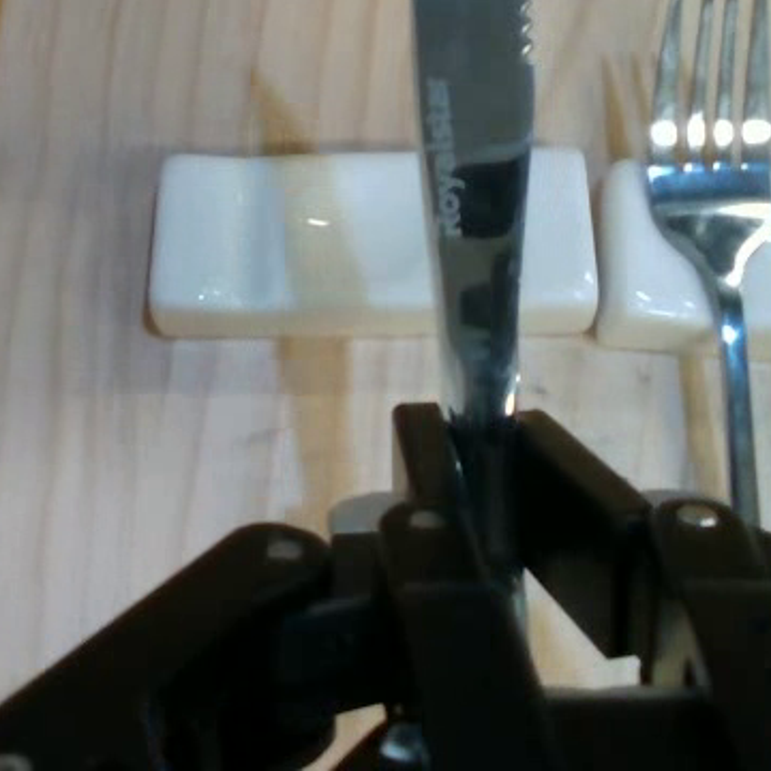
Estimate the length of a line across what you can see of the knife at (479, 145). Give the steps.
Physical size: about 1.3 cm
Edge pixels: (423, 148), (530, 143)
Size in pixels = sqrt((530 - 423)^2 + (148 - 143)^2) = 107 px
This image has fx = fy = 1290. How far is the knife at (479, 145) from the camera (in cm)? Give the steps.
Depth = focal length * physical size / size in pixels = 1290 * 1.3 / 107 = 15.7 cm
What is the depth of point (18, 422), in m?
0.32
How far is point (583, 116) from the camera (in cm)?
33.3
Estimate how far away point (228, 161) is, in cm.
32.0
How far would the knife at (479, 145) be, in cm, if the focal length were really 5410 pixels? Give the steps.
Depth = focal length * physical size / size in pixels = 5410 * 1.3 / 107 = 65.7 cm
